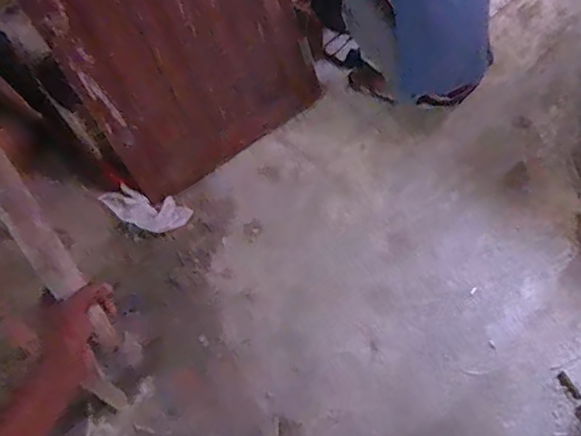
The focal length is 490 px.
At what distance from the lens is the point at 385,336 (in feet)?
4.868

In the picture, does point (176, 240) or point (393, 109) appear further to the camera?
point (393, 109)

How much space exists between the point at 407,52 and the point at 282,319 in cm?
108.6

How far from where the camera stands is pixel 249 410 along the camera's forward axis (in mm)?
1429

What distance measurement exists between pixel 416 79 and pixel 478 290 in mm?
817

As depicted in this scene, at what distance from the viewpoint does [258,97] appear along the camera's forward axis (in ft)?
5.926

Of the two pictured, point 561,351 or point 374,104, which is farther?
point 374,104

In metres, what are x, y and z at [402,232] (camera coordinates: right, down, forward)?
(0.379, 0.050, 1.654)

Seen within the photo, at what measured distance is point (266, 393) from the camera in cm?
144.5

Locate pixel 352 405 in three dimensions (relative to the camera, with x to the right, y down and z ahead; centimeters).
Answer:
(17.5, 52.9, 138.4)

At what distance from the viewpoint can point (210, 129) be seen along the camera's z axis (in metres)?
1.736

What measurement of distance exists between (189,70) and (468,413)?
1335mm

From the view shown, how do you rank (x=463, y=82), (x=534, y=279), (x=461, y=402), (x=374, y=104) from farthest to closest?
(x=374, y=104)
(x=463, y=82)
(x=534, y=279)
(x=461, y=402)

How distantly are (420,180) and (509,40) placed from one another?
79.0 centimetres

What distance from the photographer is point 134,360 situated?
4.975ft

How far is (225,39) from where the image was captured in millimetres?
1685

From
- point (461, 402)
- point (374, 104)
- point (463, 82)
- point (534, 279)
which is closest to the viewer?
point (461, 402)

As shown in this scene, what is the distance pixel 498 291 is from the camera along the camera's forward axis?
155.5 centimetres

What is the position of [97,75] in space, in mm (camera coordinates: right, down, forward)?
(-586, -432, 1517)

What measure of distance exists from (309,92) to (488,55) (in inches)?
25.84

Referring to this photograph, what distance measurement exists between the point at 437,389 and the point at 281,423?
446 mm

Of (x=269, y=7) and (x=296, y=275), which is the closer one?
(x=296, y=275)

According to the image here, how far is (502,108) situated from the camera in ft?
6.128
